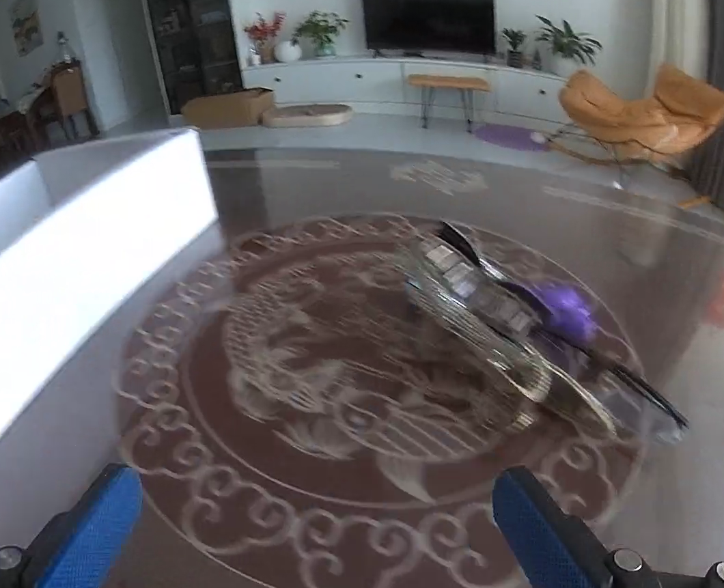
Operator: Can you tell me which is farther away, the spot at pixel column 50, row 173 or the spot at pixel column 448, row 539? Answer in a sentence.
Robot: Comparing the spot at pixel column 448, row 539 and the spot at pixel column 50, row 173, the more distant object is the spot at pixel column 50, row 173.
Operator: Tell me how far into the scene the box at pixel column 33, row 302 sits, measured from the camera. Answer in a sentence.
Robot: The camera is separated from the box at pixel column 33, row 302 by 22.0 cm.
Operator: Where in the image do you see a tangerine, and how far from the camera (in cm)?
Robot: The camera can't see the tangerine from here.
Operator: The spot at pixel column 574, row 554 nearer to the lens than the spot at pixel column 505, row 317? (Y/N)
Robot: Y
